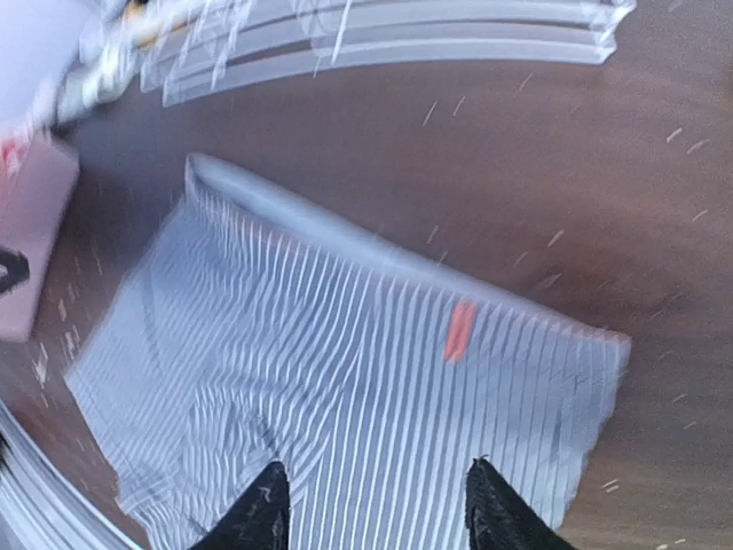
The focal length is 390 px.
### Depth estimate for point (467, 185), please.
~21.7 cm.

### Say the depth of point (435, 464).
~18.4 cm.

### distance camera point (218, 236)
~25.9 cm.

